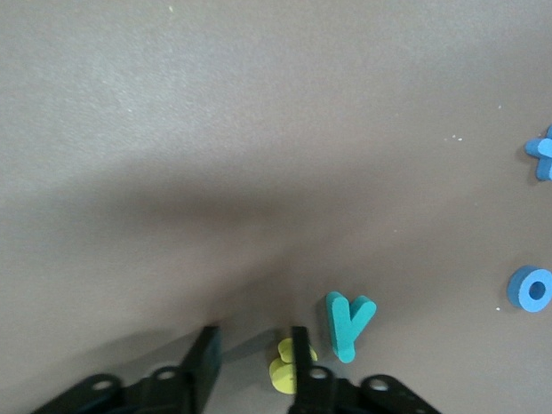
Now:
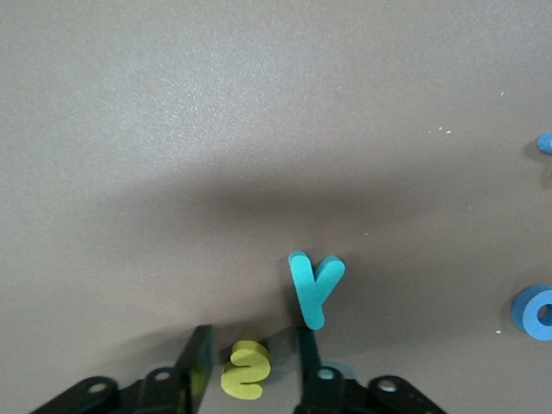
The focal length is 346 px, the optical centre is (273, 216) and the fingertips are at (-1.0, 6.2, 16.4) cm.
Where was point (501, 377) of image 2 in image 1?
[502, 348]
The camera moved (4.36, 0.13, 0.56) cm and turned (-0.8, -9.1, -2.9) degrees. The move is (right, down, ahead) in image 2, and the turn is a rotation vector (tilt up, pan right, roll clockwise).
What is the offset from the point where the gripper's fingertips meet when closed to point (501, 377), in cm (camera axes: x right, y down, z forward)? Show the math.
Same point in image 1: (502, 348)
Lens distortion: small
With the camera's turn undone = (502, 348) rotated by (0.8, 9.1, 2.9) degrees = (581, 374)
Parallax in x = 581 - 501 = 80 px
Pixels from centre = 581 - 273 = 308 px
Depth = (focal length * move right - pixels from centre * move ahead) / parallax = (346 * 4.36 - 308 * 0.56) / 80 = (1508.56 - 172.48) / 80 = 1336.08 / 80 = 16.7 cm
Right of the camera ~ 11.1 cm
Down from the camera ~ 7.9 cm
From the fingertips = (right, down, depth) - fingertips = (11.1, 7.9, 16.7) - (-1.0, 6.2, 16.4) = (12.1, 1.7, 0.3) cm
Is that point where the fingertips would close? no
